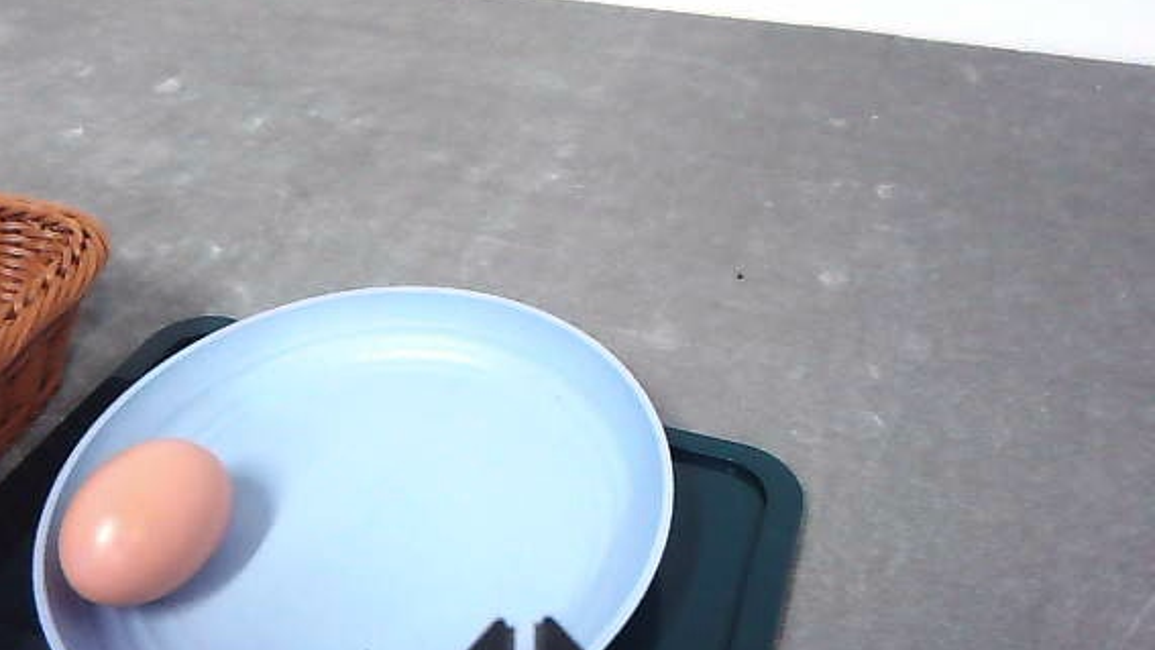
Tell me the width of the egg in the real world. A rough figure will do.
6 cm

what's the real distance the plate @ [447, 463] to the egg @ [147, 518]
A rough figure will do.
10 cm

